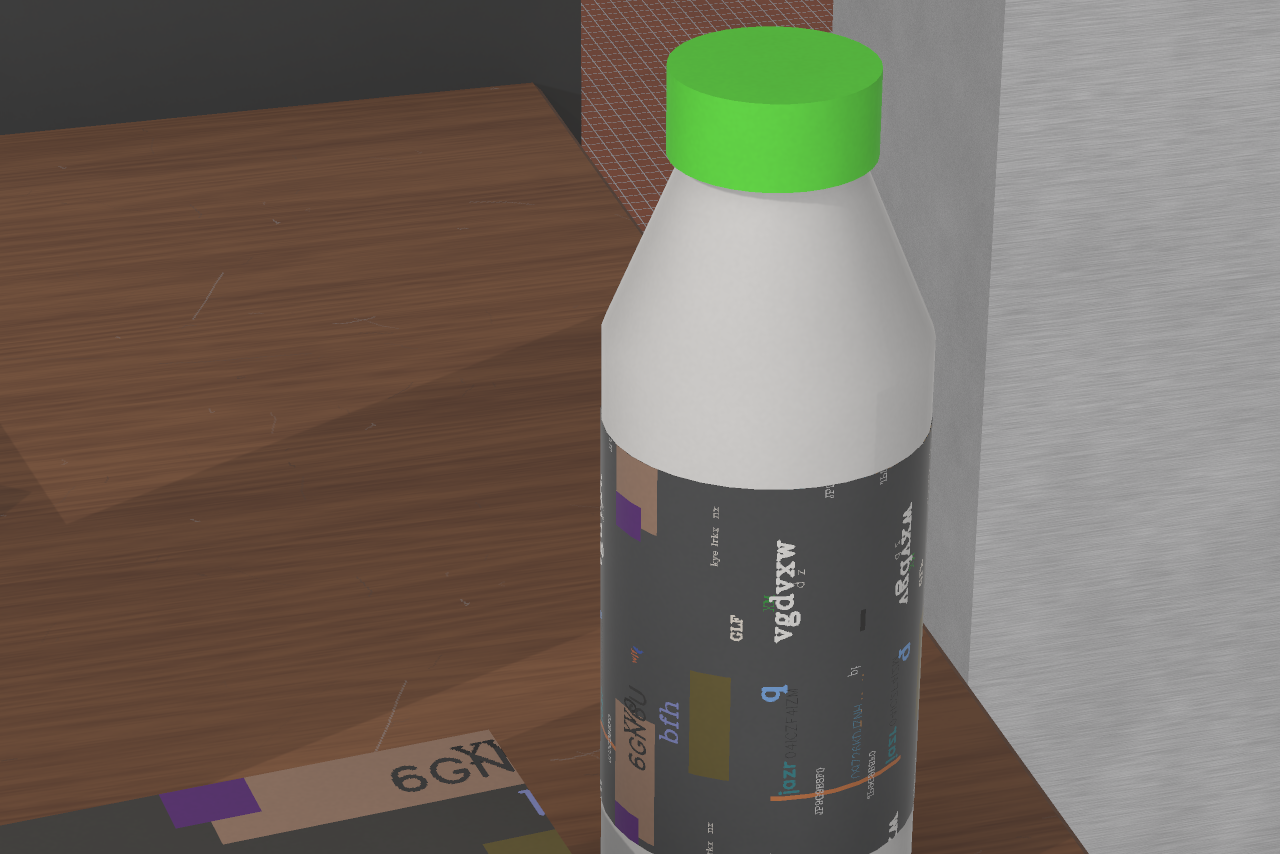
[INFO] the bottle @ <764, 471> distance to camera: 50.1 cm.
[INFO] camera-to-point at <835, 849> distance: 53.2 cm.
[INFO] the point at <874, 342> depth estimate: 50.1 cm.
